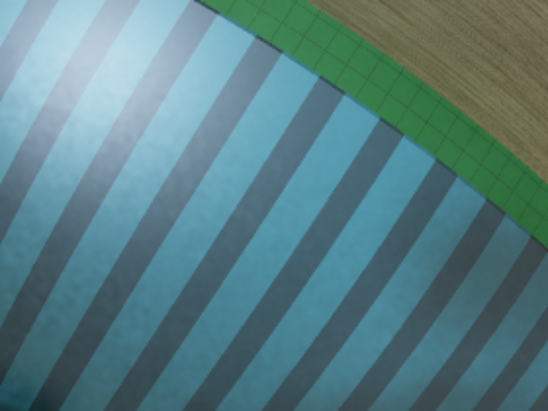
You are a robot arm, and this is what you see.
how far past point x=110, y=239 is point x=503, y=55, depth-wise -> about 0.396m
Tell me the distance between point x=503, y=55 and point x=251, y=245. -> about 0.536m
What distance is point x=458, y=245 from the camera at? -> about 0.287m
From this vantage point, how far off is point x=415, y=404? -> about 0.297m
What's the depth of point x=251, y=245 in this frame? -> about 0.277m
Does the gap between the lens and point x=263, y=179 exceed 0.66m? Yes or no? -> no
